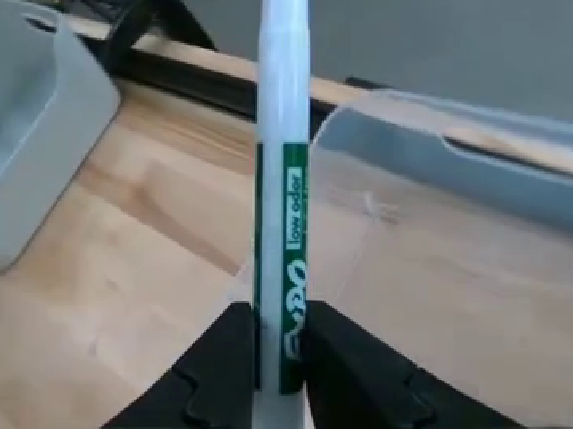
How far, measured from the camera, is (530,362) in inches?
9.10

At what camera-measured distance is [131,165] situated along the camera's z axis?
375 millimetres

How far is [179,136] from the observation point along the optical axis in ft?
1.21

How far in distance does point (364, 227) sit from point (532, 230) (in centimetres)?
8.0

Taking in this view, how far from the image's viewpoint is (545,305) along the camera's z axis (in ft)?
0.78

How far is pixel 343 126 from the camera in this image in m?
0.23

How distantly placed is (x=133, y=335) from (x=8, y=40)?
0.29 m

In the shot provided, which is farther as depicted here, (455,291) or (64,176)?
(64,176)

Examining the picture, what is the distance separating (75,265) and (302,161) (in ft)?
0.98

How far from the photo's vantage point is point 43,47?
0.42 m

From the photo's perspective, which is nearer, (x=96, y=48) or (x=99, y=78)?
(x=99, y=78)

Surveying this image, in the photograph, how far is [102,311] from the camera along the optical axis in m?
0.33

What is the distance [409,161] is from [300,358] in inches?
7.82

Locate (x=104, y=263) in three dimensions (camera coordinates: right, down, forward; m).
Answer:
(-0.126, 0.034, 0.345)

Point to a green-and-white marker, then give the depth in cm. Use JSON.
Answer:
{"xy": [286, 155], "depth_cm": 10.0}

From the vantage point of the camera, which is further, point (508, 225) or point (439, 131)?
point (508, 225)

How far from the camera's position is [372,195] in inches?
11.50

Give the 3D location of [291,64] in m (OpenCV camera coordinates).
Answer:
(0.001, -0.029, 0.103)
